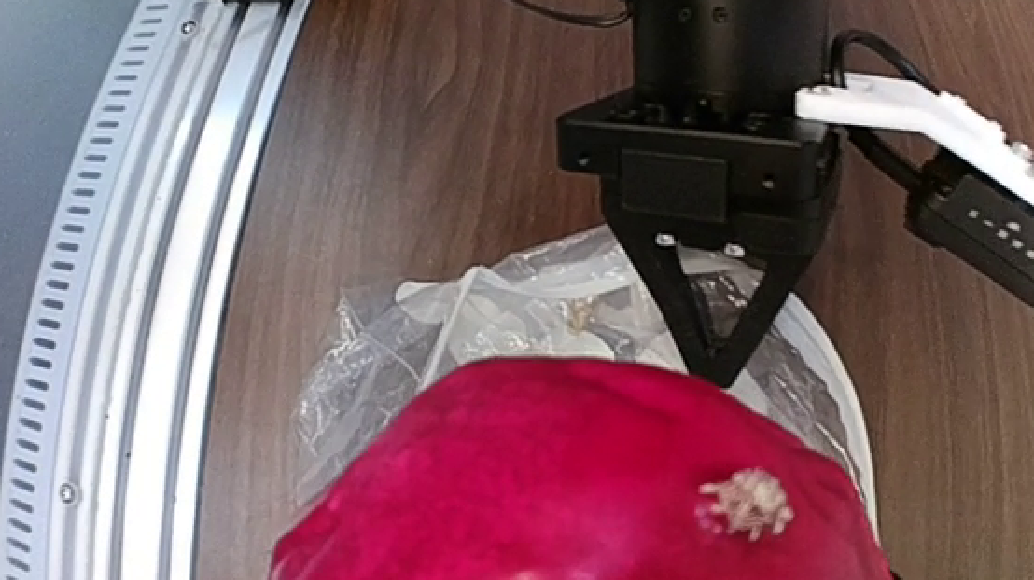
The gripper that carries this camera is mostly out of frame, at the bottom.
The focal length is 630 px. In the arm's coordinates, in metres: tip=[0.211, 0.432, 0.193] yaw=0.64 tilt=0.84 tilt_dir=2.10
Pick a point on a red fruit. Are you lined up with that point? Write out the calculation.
Red fruit: pixel (527, 528)
Where the gripper would land if it went straight down: (581, 564)
Error right in the picture: about -0.010 m
Error up in the picture: about 0.009 m
Picture right, in the arm's axes = (cos(yaw), sin(yaw)) = (cos(0.64), sin(0.64)) = (0.802, 0.597)
Picture up, in the arm's axes = (-sin(yaw), cos(yaw)) = (-0.597, 0.802)
Move = error right * picture right + error up * picture up = -0.010 * (0.802, 0.597) + 0.009 * (-0.597, 0.802) = (-0.013, 0.001) m
New position = tip + move = (0.211, 0.432) + (-0.013, 0.001) = (0.198, 0.433) m
Length of the move = sqrt((-0.013)^2 + 0.001^2) = 0.013 m
Lined up (within 0.02 m)? 0.013 < 0.02, so yes
